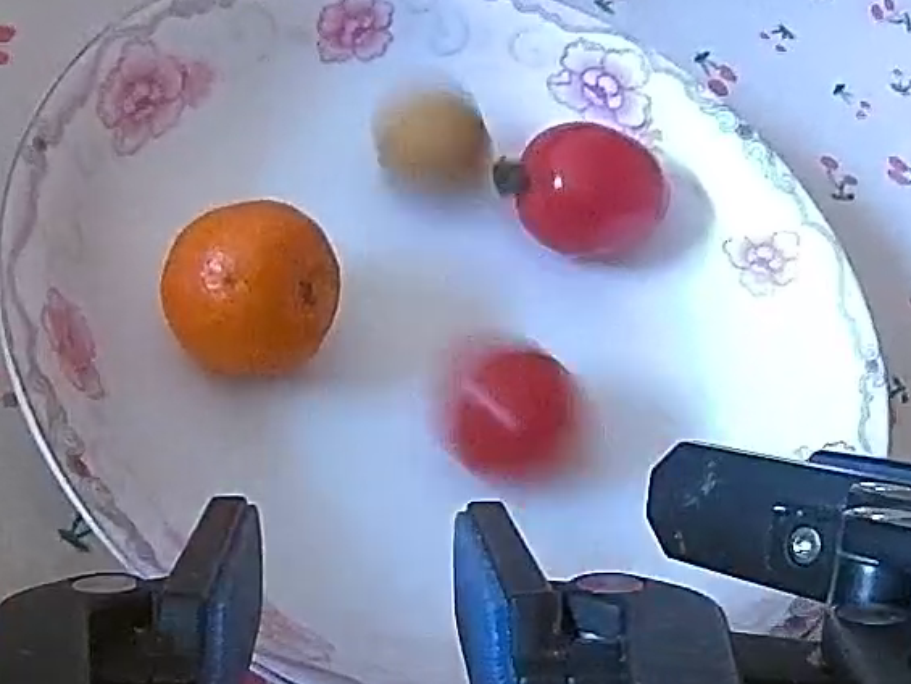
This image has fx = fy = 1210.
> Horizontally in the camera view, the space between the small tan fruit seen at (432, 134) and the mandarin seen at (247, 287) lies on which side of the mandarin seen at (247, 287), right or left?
right
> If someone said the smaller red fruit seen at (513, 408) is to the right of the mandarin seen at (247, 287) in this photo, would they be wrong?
no
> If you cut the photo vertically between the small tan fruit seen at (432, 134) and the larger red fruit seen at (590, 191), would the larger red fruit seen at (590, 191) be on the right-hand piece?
yes
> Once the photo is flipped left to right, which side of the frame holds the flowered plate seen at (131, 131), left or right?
right
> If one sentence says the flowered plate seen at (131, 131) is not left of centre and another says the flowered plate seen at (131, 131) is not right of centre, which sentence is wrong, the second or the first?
the first
